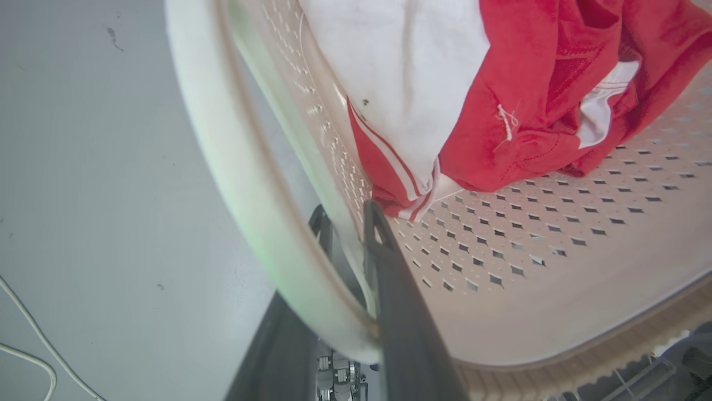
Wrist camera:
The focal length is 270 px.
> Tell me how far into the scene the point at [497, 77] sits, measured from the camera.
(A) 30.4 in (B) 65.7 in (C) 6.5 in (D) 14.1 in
C
